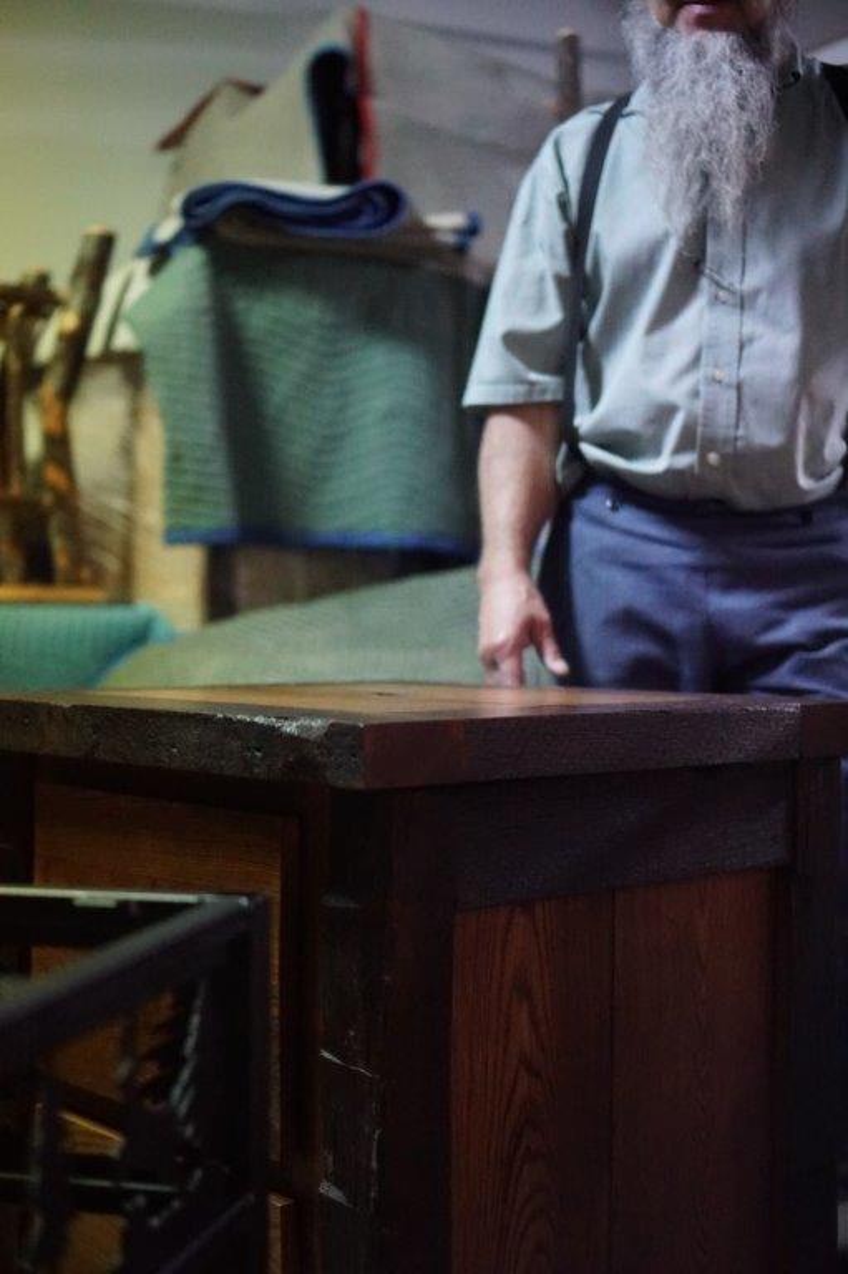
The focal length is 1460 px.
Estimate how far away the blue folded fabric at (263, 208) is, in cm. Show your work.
Edge pixels: (146, 234), (409, 210)
True span ~ 36.4 cm
Span in the image = sqrt((409 - 146)**2 + (234 - 210)**2) = 264 px
Distance = focal length * true span / span in the image = 1460 * 36.4 / 264 = 201.3 cm
